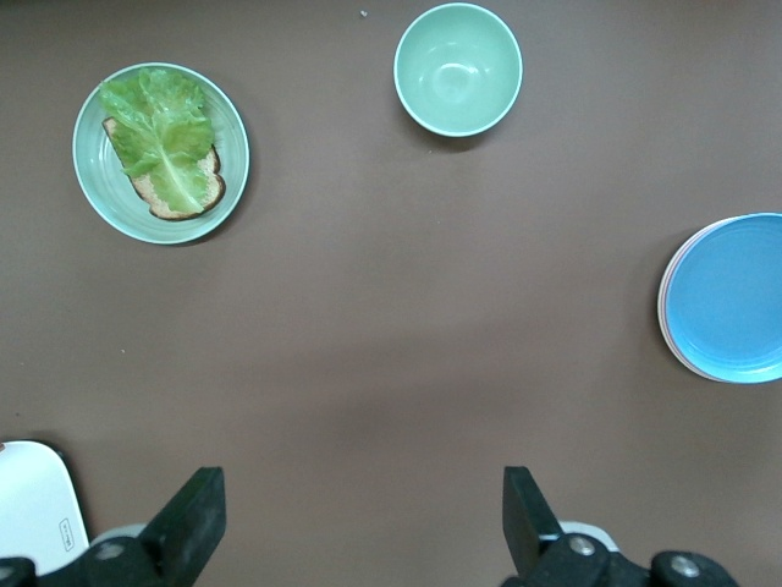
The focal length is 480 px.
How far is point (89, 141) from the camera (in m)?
0.543
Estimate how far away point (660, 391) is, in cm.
58.5
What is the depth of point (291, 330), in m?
0.578
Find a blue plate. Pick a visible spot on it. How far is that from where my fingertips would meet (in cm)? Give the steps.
Where the fingertips would meet: pixel (365, 477), depth: about 16.4 cm
Blue plate: pixel (723, 300), depth: about 56.3 cm
Ahead = object depth - fingertip depth = 56.3 - 16.4 = 39.9 cm
Right of the fingertips: about 40.5 cm
Down from the fingertips: about -6.0 cm
Straight-line distance = sqrt(ahead^2 + right^2 + down^2) = sqrt(39.9^2 + 40.5^2 + (-6.0)^2) = 57.2 cm
